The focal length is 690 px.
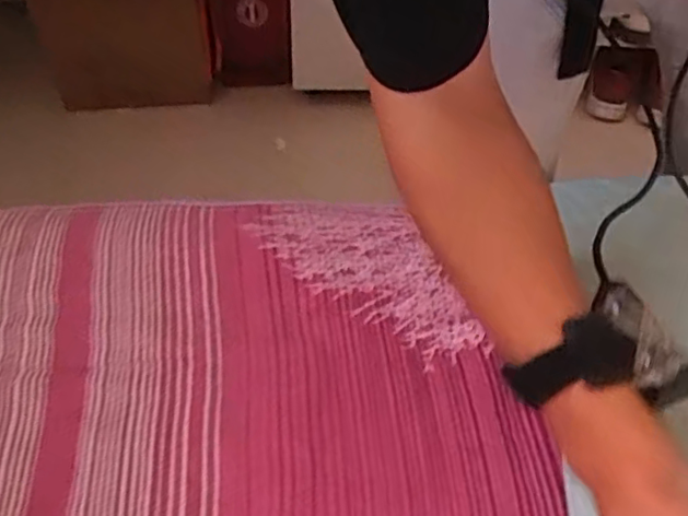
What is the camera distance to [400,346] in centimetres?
52.6

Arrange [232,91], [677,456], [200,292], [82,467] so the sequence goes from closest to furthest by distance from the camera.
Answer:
[677,456] → [82,467] → [200,292] → [232,91]

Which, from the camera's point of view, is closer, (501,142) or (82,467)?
(501,142)

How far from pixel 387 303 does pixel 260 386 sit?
120 millimetres

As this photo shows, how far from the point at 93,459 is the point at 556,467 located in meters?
0.310

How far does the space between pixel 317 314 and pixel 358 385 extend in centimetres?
6.7

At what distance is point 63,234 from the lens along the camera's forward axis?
581 millimetres

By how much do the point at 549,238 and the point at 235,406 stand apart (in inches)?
10.07

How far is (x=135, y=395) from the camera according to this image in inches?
19.25

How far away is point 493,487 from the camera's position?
45.8 cm

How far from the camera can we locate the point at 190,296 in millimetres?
538

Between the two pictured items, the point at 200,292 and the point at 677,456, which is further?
the point at 200,292

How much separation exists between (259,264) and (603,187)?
0.324 meters

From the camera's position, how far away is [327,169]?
1.428 metres

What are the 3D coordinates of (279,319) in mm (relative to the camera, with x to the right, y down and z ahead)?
(-50, 48, 533)

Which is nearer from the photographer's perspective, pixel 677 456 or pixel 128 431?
pixel 677 456

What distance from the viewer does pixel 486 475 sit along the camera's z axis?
0.463m

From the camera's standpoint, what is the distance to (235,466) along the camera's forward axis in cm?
46.1

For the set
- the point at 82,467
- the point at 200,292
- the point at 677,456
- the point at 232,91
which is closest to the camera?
the point at 677,456

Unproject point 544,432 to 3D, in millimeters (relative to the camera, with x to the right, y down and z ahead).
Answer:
(141, 123, 480)

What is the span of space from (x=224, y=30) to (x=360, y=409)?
0.980 m

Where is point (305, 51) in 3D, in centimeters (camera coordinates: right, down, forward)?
(-7.5, -40.4, 134.6)

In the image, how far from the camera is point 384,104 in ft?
1.164
